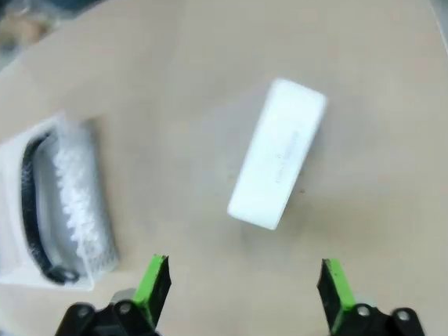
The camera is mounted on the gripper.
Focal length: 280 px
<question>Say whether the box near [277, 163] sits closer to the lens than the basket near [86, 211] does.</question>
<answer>Yep.</answer>
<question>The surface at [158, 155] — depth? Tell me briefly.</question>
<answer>Depth: 34.1 cm.</answer>
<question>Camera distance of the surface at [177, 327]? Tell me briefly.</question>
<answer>Roughly 35.0 cm.</answer>
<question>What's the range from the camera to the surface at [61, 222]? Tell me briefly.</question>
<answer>Estimated at 31.8 cm.</answer>
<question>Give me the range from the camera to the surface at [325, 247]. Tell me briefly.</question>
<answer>About 29.5 cm from the camera.</answer>
